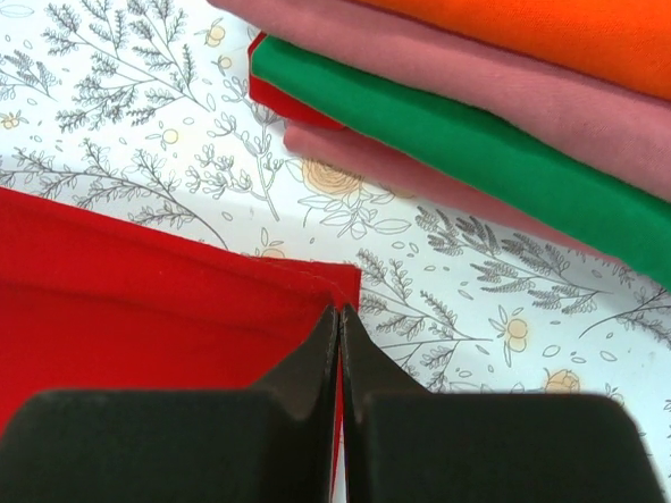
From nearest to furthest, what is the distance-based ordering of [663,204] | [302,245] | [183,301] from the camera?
1. [663,204]
2. [183,301]
3. [302,245]

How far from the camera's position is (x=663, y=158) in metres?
0.144

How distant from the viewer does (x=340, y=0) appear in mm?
167

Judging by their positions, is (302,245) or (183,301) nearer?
(183,301)

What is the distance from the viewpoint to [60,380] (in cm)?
23.3

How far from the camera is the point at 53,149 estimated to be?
260 mm

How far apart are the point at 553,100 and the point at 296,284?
12.8 cm

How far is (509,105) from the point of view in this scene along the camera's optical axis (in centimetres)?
15.6

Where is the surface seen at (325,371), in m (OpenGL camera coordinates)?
(-0.002, -0.024, -0.090)

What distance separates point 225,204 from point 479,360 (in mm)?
164

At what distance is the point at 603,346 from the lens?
236 millimetres

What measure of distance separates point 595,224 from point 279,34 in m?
0.151

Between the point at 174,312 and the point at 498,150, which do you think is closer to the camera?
the point at 498,150

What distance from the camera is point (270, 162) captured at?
256mm

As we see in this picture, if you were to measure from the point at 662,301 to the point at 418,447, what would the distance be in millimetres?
271

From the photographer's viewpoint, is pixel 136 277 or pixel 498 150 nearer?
pixel 498 150

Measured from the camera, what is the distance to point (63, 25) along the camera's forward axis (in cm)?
27.2

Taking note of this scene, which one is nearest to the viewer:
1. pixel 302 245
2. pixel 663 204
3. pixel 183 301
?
pixel 663 204

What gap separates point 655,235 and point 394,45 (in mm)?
122

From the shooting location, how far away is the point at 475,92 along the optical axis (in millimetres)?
160

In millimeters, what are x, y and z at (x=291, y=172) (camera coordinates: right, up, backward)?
(-25, 45, -255)

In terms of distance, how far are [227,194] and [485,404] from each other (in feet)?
0.774

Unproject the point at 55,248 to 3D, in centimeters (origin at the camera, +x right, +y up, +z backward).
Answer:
(-14.5, 0.2, -23.1)
